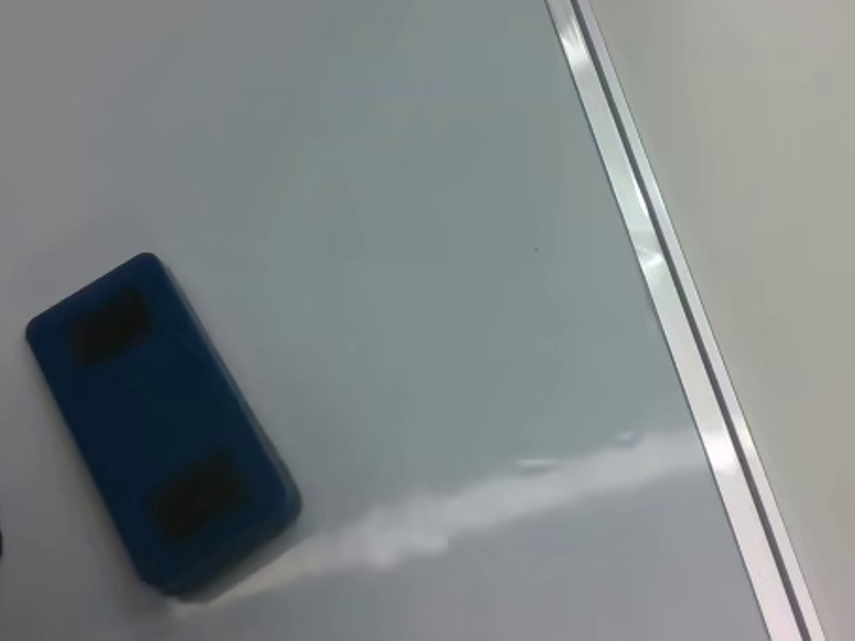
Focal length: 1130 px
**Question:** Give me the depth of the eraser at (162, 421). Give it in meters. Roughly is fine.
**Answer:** Estimated at 0.40 m.

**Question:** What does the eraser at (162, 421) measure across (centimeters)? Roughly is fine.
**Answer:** Roughly 6 cm.

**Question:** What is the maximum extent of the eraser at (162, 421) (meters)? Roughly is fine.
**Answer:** around 0.12 m

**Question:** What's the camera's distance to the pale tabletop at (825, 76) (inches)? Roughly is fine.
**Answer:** The camera is 18 in from the pale tabletop at (825, 76).

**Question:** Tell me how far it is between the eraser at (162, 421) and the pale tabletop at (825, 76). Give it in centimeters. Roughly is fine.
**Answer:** 29 cm

